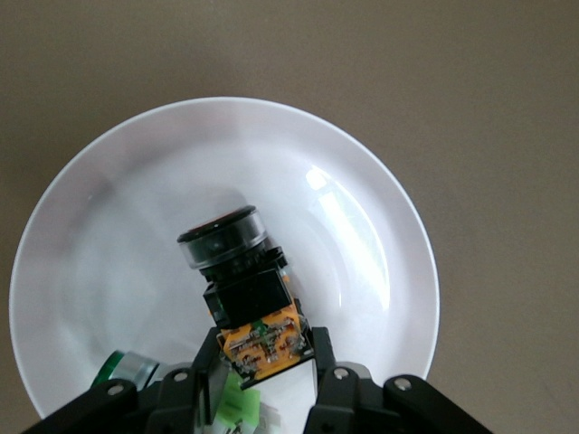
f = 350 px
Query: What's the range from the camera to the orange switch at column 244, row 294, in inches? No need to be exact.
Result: around 5 in
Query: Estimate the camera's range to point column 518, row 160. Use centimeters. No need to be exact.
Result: around 17 cm
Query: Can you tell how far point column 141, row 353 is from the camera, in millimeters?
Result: around 163 mm
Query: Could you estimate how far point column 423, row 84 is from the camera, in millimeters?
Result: around 167 mm
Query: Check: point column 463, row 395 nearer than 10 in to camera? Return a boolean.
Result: true
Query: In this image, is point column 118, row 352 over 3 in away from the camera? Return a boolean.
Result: true
